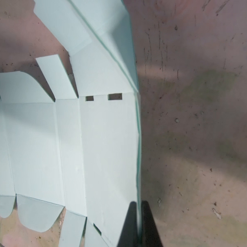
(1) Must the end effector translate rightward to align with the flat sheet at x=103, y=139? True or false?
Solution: False
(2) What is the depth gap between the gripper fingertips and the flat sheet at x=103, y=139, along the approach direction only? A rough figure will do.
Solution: Around 5 centimetres
